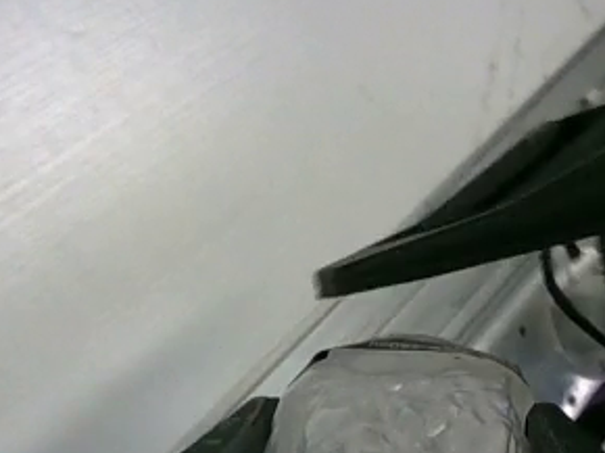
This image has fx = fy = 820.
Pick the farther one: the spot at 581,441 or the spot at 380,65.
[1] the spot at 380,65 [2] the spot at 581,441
[1]
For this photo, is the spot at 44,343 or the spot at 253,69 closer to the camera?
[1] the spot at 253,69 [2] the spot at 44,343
[2]
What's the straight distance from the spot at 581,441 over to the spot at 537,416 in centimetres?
1.4 centimeters.
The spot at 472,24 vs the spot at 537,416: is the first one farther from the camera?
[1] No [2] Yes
[2]
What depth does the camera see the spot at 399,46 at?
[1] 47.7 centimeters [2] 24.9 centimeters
[1]
